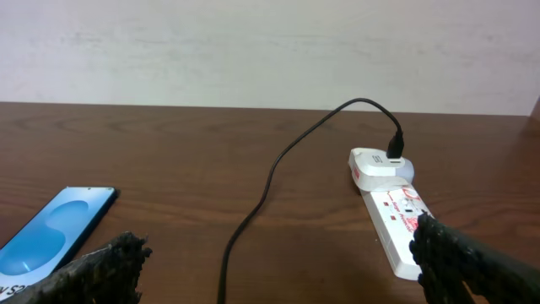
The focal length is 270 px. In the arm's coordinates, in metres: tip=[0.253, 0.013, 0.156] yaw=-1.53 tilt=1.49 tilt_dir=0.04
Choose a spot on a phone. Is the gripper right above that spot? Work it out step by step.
Phone: at (42, 248)
Going straight down, the gripper lands: below the picture
Offset right in the picture ≈ -0.227 m
Offset up in the picture ≈ 0.124 m
Picture right, in the arm's axes = (cos(yaw), sin(yaw)) = (cos(-1.53), sin(-1.53)) = (0.041, -0.999)
Picture up, in the arm's axes = (-sin(yaw), cos(yaw)) = (0.999, 0.041)
Move = offset right * picture right + offset up * picture up = -0.227 * (0.041, -0.999) + 0.124 * (0.999, 0.041) = (0.115, 0.232) m
Goal = tip + move = (0.253, 0.013) + (0.115, 0.232) = (0.368, 0.245) m
Distance to move = sqrt(0.115^2 + 0.232^2) = 0.259 m
Lined up (within 0.02 m)? 0.259 >= 0.02, so no
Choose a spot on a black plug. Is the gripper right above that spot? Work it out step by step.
Black plug: at (396, 143)
Going straight down, the gripper lands: below the picture
Offset right in the picture ≈ 0.159 m
Offset up in the picture ≈ 0.233 m
Picture right, in the arm's axes = (cos(yaw), sin(yaw)) = (cos(-1.53), sin(-1.53)) = (0.041, -0.999)
Picture up, in the arm's axes = (-sin(yaw), cos(yaw)) = (0.999, 0.041)
Move = offset right * picture right + offset up * picture up = 0.159 * (0.041, -0.999) + 0.233 * (0.999, 0.041) = (0.239, -0.149) m
Goal = tip + move = (0.253, 0.013) + (0.239, -0.149) = (0.492, -0.136) m
Distance to move = sqrt(0.239^2 + (-0.149)^2) = 0.282 m
Lined up (within 0.02 m)? 0.282 >= 0.02, so no
